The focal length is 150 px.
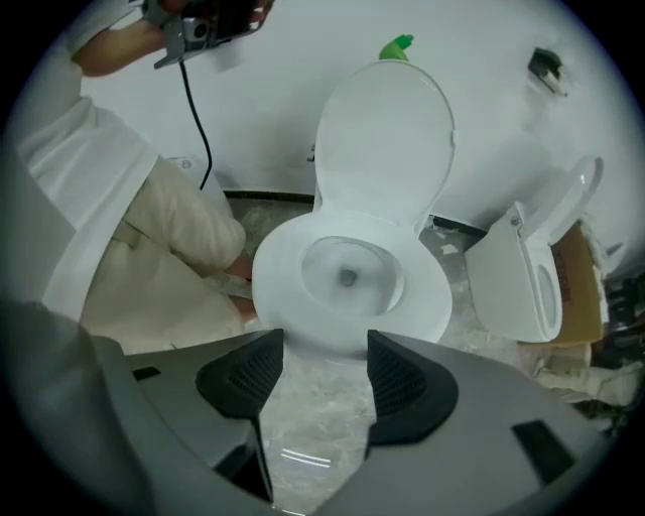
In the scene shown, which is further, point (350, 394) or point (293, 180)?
point (293, 180)

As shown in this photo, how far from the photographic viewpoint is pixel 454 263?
839 millimetres

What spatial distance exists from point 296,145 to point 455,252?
46.56 inches

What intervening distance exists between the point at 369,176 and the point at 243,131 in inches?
29.05

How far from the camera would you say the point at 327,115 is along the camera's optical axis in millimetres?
277

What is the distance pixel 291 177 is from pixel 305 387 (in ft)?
4.002

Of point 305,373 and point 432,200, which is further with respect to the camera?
point 305,373

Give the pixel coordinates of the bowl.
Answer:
(348, 277)

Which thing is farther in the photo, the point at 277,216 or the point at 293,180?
the point at 277,216

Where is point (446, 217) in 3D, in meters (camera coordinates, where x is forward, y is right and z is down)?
(0.854, 0.822, -0.266)

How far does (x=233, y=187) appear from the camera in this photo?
3.470 feet

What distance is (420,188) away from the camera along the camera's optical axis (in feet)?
1.194

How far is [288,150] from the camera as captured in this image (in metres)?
0.700

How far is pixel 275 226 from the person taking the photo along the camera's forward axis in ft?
3.369

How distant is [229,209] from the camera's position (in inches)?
33.81

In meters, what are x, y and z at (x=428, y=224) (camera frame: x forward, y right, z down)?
(0.928, 0.717, -0.224)

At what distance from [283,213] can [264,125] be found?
1.918 feet

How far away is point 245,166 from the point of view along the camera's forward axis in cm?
84.5
